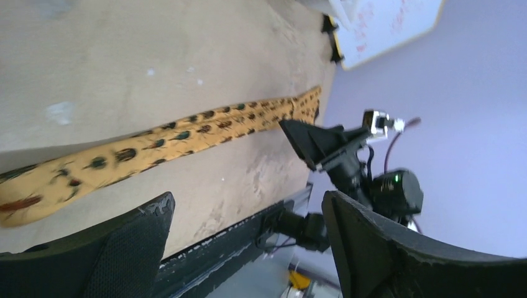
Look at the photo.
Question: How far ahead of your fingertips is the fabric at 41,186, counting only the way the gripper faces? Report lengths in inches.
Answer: 0.8 inches

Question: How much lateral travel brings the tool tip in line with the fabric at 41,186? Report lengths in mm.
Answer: Left: 143 millimeters

